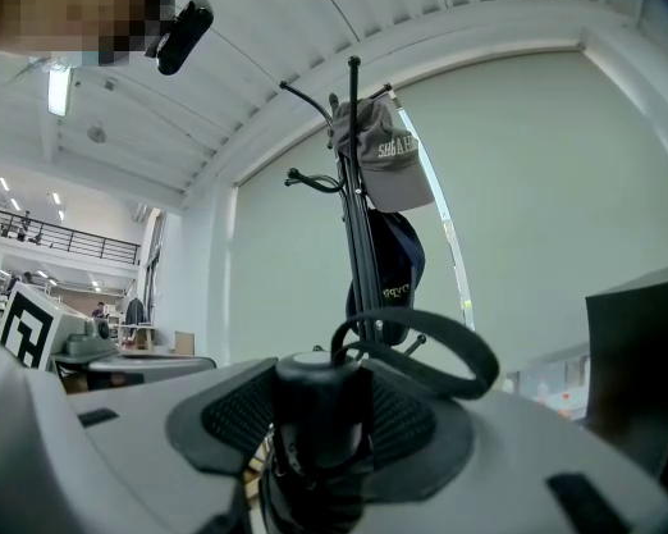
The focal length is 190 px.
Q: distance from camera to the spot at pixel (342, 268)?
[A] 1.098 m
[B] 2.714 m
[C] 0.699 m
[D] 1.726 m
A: A
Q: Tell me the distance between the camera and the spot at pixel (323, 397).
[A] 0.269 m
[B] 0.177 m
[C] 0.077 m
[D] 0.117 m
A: C
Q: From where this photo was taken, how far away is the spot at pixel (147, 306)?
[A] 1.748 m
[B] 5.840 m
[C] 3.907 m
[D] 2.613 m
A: D
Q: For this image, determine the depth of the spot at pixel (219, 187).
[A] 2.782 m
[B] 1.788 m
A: B
